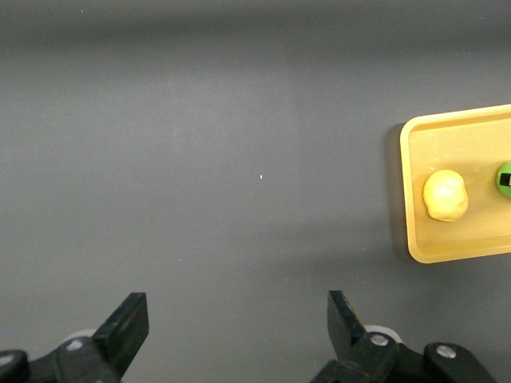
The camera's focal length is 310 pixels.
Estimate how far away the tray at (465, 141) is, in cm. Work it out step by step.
Physical span ≈ 26.4 cm
Edges: (454, 112), (465, 258)
Span in the image = √((465 − 454)² + (258 − 112)²) = 146 px
Depth = focal length × physical span / span in the image = 310 × 26.4 / 146 = 56.1 cm
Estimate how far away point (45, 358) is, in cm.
10.6
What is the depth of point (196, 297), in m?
0.59
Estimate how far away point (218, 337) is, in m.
0.60
